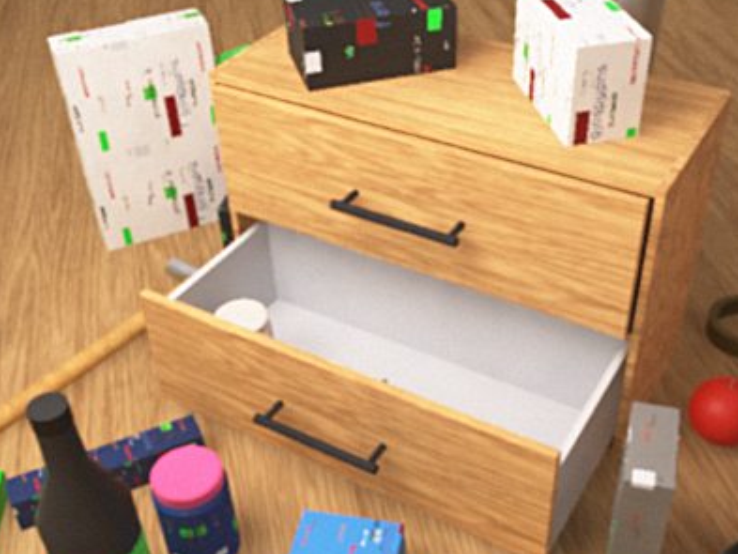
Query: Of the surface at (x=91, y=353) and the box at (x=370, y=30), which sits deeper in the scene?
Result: surface at (x=91, y=353)
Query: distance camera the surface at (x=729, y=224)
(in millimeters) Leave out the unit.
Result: 1357
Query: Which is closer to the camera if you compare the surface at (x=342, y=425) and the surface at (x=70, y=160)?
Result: surface at (x=342, y=425)
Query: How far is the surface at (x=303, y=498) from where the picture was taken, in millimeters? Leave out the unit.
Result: 997
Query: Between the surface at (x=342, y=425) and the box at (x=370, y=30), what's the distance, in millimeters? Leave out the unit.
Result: 396
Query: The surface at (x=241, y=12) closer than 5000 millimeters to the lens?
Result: Yes.
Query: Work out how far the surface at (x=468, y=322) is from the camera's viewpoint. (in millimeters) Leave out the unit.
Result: 1082
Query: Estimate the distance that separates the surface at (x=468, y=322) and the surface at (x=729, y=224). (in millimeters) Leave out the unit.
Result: 504
